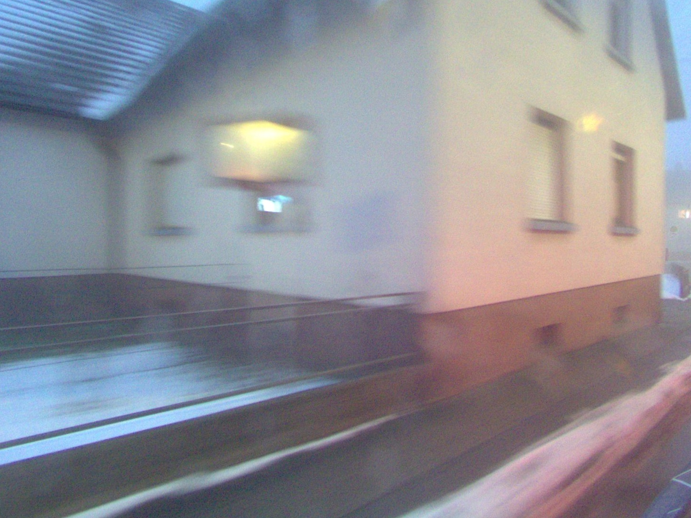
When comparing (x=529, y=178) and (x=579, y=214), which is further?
(x=579, y=214)

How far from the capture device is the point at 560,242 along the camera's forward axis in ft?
20.6

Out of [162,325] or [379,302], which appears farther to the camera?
[162,325]

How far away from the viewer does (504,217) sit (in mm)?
5281

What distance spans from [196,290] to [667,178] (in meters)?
9.34

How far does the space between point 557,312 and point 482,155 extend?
99.3 inches

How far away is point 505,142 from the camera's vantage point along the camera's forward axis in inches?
207

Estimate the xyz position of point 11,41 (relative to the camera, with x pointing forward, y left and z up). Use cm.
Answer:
(131, 99, 62)

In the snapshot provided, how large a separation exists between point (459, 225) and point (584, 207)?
10.3ft

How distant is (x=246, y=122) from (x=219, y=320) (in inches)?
175

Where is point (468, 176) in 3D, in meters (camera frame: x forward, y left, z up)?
(4.77, -1.22, 0.79)

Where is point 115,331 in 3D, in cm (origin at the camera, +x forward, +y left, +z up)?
(864, 437, -134)

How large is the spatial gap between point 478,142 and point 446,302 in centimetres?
162

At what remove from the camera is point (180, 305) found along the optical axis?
8.27m

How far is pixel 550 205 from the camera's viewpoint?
6449 millimetres

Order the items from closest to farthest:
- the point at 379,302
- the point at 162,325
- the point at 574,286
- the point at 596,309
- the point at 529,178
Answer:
the point at 379,302
the point at 529,178
the point at 574,286
the point at 596,309
the point at 162,325

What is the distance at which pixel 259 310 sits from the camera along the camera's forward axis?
6.50 meters

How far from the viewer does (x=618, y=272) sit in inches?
307

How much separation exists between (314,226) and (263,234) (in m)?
1.06

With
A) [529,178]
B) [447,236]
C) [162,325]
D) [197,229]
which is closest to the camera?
[447,236]

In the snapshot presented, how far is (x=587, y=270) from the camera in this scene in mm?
6933

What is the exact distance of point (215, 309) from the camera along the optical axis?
7375 mm
